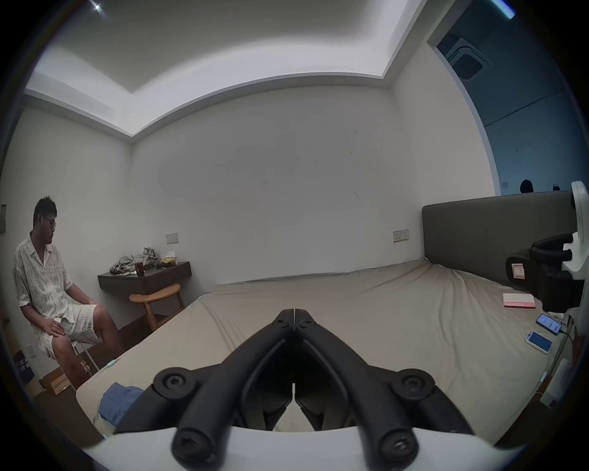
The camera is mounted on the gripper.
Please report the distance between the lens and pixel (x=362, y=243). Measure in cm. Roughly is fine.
Approx. 144 centimeters
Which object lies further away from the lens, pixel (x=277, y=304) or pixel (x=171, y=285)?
Pixel (x=171, y=285)
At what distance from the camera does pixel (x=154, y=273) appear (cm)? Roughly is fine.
Approx. 103 centimeters
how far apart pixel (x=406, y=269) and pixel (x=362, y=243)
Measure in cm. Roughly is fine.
Approx. 45 centimeters
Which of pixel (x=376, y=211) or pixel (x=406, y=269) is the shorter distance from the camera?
Pixel (x=406, y=269)
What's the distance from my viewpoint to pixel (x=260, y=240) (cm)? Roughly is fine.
Approx. 147 centimeters
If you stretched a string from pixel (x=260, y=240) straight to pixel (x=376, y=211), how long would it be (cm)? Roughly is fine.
Approx. 104 centimeters
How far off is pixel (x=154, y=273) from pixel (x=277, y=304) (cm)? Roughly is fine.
Approx. 98 centimeters
